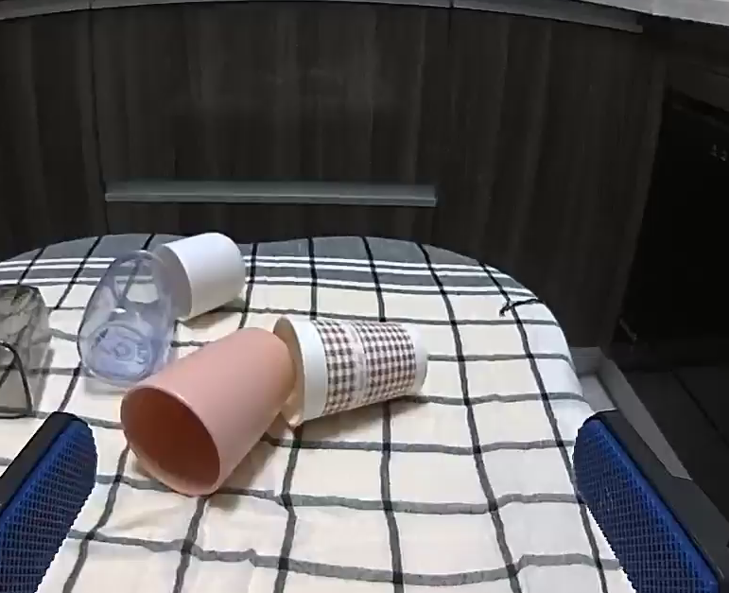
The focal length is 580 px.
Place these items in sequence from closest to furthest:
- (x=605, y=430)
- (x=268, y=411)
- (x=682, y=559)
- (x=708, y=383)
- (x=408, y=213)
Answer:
(x=682, y=559)
(x=605, y=430)
(x=268, y=411)
(x=708, y=383)
(x=408, y=213)

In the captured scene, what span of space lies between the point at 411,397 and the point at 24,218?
0.90 meters

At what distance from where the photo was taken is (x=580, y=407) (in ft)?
1.37

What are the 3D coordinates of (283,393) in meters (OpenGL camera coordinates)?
(-0.051, -0.062, -0.365)

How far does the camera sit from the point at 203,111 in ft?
2.97

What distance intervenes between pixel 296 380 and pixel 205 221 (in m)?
0.69

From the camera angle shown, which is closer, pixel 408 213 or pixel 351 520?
pixel 351 520

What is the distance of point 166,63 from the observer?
86.0cm

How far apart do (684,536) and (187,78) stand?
0.95m

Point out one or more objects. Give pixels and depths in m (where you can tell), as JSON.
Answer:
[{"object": "smoky square tumbler", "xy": [2, 351], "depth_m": 0.345}, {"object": "white cup", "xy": [205, 271], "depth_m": 0.473}, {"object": "plaid paper cup", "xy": [359, 361], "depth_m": 0.373}, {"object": "pink cup", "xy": [202, 414], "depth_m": 0.294}, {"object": "clear bluish cup", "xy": [126, 324]}]

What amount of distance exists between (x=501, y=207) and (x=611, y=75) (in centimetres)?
31.6

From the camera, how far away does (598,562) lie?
0.29 m

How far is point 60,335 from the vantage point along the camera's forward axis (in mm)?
456

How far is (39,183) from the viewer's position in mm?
936

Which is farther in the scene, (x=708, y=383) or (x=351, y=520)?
(x=708, y=383)

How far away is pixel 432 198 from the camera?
1.01 meters

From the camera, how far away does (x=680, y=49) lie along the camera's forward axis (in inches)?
32.47

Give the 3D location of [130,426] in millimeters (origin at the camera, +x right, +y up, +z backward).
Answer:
(-138, -79, -322)
